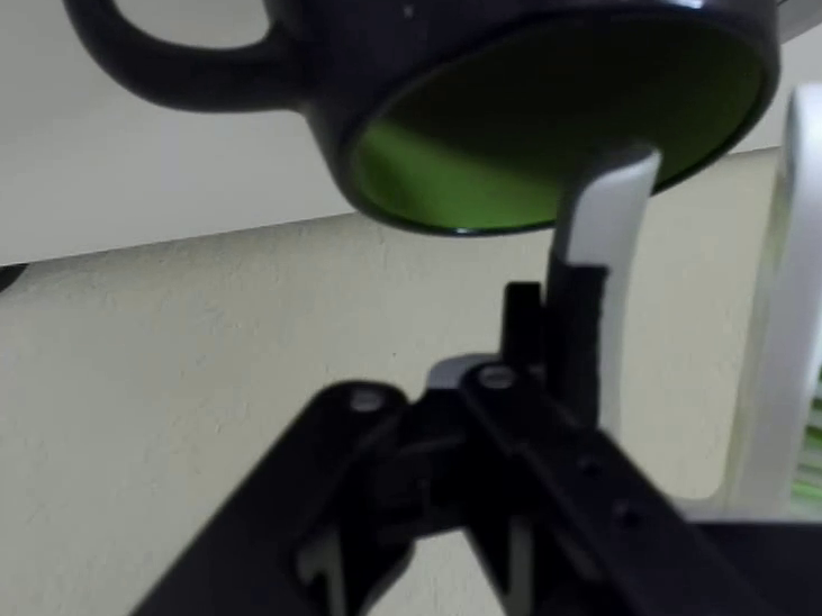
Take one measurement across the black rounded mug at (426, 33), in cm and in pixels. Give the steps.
Real span ≈ 12.5 cm
Endpoints: (78, 33), (778, 33)
Apparent span = 778 - 78 = 700 px
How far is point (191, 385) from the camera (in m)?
0.40
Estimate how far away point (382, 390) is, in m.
0.12
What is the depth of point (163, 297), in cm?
41.7
